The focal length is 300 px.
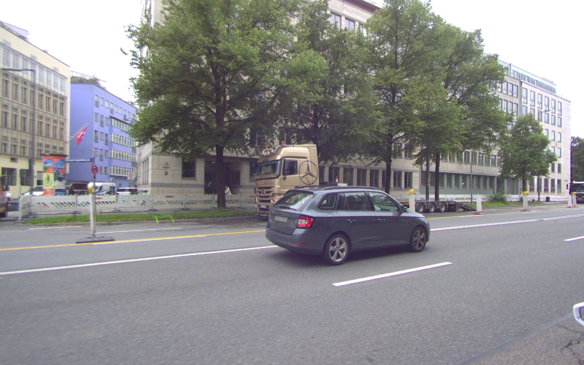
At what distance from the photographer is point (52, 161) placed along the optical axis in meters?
22.2

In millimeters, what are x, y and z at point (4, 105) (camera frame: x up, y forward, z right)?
(8270, 34238, -32211)

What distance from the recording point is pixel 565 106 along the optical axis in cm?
6387

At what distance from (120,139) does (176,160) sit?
42349 mm

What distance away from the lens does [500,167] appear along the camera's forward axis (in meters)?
44.7

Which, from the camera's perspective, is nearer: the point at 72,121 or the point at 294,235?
the point at 294,235

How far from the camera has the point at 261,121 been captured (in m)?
17.7

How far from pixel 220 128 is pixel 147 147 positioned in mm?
10396

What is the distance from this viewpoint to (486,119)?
2551cm

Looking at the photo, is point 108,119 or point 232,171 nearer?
point 232,171

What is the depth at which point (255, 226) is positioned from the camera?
5.01 meters

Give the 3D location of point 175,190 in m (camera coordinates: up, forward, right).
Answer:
(-0.59, 23.72, -9.06)

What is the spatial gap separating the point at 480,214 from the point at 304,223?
16.6 metres

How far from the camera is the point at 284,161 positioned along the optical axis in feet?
47.5

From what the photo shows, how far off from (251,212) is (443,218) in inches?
501

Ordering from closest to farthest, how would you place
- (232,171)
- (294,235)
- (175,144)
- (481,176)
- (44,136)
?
(294,235) → (175,144) → (232,171) → (44,136) → (481,176)

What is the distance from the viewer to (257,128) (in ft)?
57.7

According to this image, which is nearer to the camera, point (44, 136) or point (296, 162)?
point (296, 162)

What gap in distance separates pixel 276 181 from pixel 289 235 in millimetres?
9183

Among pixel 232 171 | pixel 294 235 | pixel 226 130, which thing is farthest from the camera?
pixel 232 171

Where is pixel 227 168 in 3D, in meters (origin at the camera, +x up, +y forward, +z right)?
(1.31, 29.34, -6.28)

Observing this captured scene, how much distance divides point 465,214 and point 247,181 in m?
16.9

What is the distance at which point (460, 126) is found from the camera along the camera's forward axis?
78.7 feet
